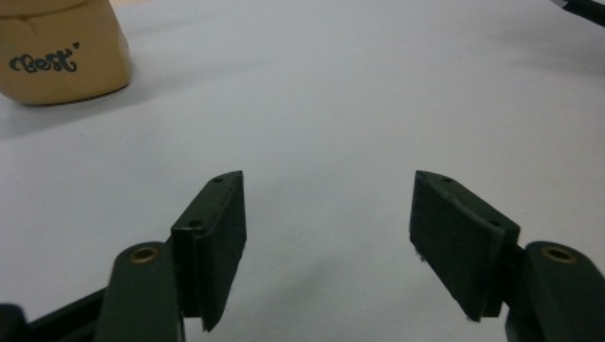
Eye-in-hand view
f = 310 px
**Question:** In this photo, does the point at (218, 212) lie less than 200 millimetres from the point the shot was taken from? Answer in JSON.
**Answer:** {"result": true}

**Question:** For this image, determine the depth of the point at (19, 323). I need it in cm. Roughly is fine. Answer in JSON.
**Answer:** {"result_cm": 5}

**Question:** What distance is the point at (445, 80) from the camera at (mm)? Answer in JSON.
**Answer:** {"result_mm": 238}

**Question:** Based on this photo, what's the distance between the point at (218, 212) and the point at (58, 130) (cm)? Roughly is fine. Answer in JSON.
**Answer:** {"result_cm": 18}

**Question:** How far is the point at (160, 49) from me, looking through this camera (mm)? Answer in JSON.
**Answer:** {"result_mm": 259}

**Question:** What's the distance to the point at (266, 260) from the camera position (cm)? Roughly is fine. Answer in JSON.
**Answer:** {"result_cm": 14}

